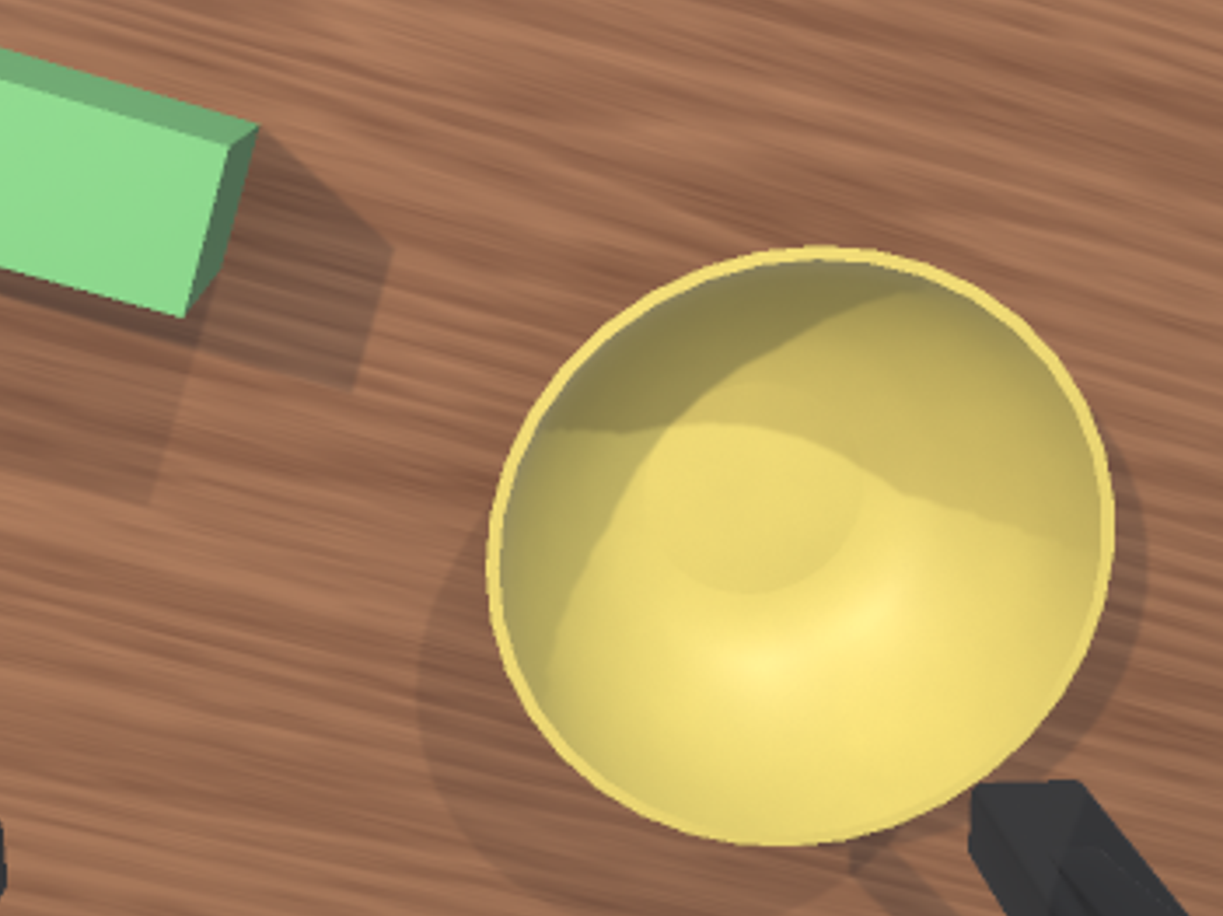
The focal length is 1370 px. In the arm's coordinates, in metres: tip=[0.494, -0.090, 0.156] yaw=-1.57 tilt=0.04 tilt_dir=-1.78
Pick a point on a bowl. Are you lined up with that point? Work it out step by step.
Bowl: at (801, 547)
Where the gripper would land: (442, 281)
Error right in the image: about 0.095 m
Error up in the image: about -0.076 m
Image right, in the arm's axes = (cos(yaw), sin(yaw)) = (cos(-1.57), sin(-1.57)) = (0.001, -1.000)
Image up, in the arm's axes = (-sin(yaw), cos(yaw)) = (1.000, 0.001)
Move = error right * image right + error up * image up = 0.095 * (0.001, -1.000) + (-0.076) * (1.000, 0.001) = (-0.076, -0.095) m
Target = tip + move = (0.494, -0.090) + (-0.076, -0.095) = (0.418, -0.185) m
Length of the move = sqrt((-0.076)^2 + (-0.095)^2) = 0.122 m
Lined up (within 0.02 m)? 0.122 >= 0.02, so no
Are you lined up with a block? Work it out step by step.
Block: at (8, 162)
Where the gripper would land: (442, 281)
Error right in the image: about -0.091 m
Error up in the image: about 0.039 m
Image right, in the arm's axes = (cos(yaw), sin(yaw)) = (cos(-1.57), sin(-1.57)) = (0.001, -1.000)
Image up, in the arm's axes = (-sin(yaw), cos(yaw)) = (1.000, 0.001)
Move = error right * image right + error up * image up = -0.091 * (0.001, -1.000) + 0.039 * (1.000, 0.001) = (0.039, 0.091) m
Target = tip + move = (0.494, -0.090) + (0.039, 0.091) = (0.533, 0.001) m
Length of the move = sqrt(0.039^2 + 0.091^2) = 0.099 m
Lined up (within 0.02 m)? 0.099 >= 0.02, so no
